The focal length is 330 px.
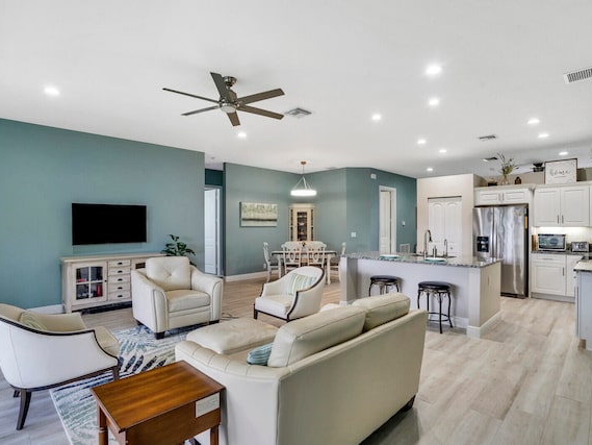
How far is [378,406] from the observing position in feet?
6.62

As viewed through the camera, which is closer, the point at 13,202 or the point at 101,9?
the point at 101,9

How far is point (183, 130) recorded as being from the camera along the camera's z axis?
17.0 ft

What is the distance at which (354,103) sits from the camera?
399 centimetres

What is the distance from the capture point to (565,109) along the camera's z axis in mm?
4073

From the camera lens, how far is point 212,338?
2.48 m

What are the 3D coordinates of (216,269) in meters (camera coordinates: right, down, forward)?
(-1.93, 1.15, 8.14)

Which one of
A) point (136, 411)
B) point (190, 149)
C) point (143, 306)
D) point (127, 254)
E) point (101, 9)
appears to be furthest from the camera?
point (190, 149)

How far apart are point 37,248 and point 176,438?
4.82m

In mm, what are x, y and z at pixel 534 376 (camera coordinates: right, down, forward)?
(2116, 1368, 2951)

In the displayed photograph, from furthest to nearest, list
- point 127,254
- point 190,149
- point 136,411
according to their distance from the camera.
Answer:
point 190,149
point 127,254
point 136,411

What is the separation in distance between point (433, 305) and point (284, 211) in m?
5.15

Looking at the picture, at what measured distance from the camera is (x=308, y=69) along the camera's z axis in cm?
312

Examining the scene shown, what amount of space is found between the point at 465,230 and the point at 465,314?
8.87 ft

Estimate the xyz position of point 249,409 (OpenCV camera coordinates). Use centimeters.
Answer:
(-21, 85, 152)

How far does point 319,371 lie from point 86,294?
467 centimetres

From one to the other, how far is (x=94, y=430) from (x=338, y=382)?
5.65 feet

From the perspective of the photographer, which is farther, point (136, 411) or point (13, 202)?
point (13, 202)

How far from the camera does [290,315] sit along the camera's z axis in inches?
152

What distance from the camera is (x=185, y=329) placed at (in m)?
4.22

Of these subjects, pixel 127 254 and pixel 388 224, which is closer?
pixel 127 254

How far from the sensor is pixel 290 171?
9047 millimetres

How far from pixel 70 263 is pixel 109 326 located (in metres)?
1.16
